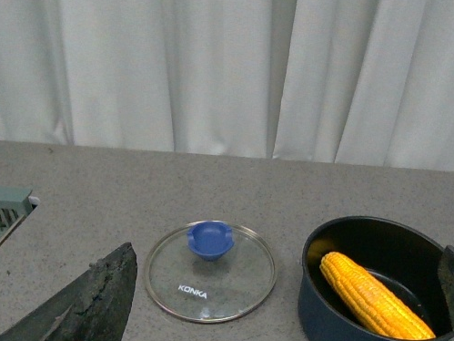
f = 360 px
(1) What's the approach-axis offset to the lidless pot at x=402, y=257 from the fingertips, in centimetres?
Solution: About 26.4 centimetres.
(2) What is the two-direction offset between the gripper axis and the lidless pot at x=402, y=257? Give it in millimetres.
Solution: Move the gripper 175 millimetres to the right and 226 millimetres down.
